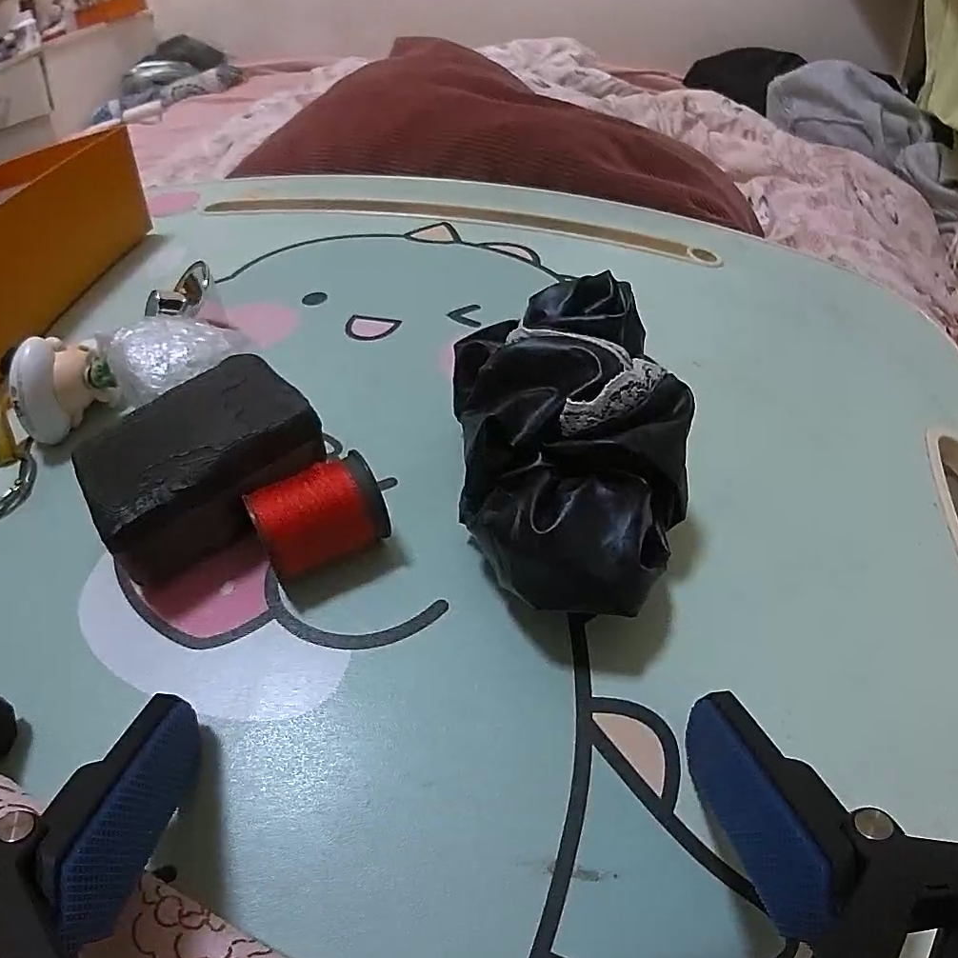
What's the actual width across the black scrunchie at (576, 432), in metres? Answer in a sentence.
The real width of the black scrunchie at (576, 432) is roughly 0.048 m.

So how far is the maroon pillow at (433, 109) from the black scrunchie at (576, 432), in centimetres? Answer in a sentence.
From the maroon pillow at (433, 109) to the black scrunchie at (576, 432) it is 29.4 cm.

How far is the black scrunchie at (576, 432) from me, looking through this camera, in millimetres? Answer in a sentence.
Seen from the camera, the black scrunchie at (576, 432) lies at a depth of 114 mm.

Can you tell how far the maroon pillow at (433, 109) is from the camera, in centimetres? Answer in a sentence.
In camera coordinates, the maroon pillow at (433, 109) has a depth of 28.7 cm.

